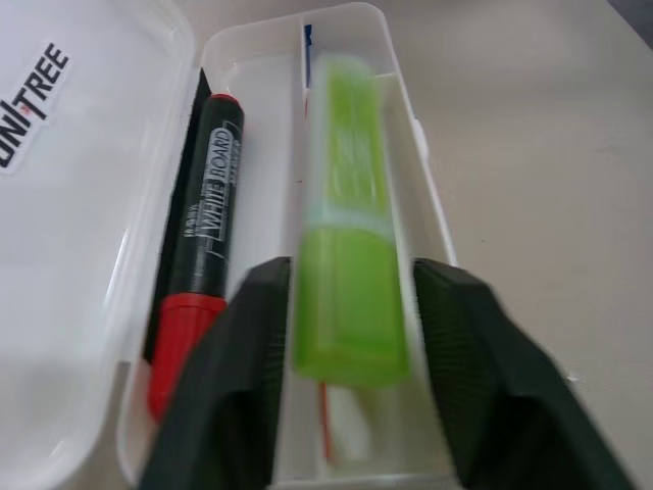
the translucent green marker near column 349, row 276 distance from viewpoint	10 cm.
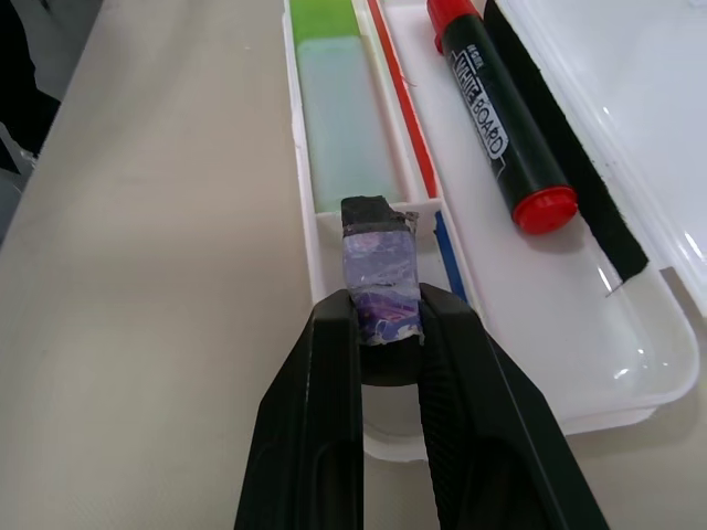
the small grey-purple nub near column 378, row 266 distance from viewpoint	9 cm.
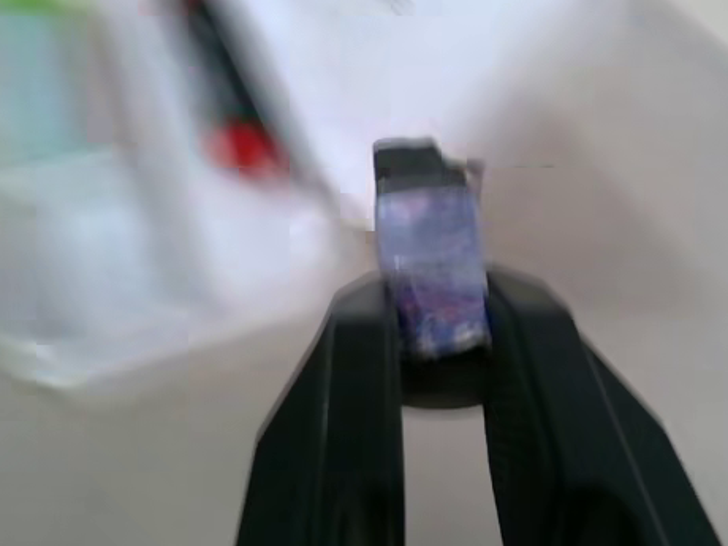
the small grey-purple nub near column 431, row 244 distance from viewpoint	9 cm.
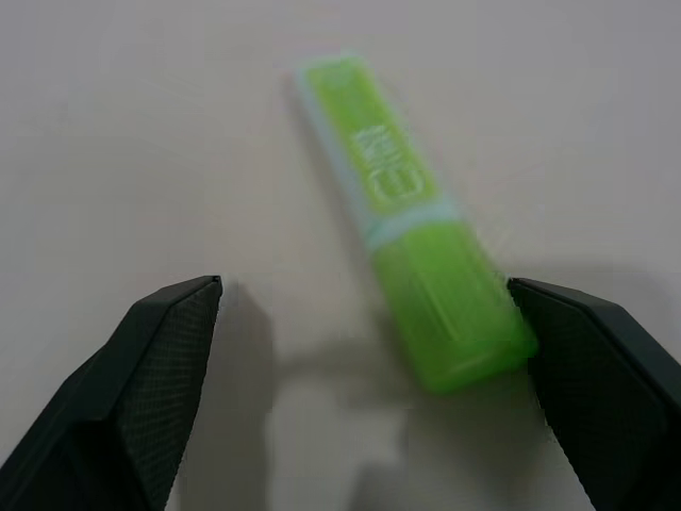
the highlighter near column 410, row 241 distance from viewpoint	9 cm.
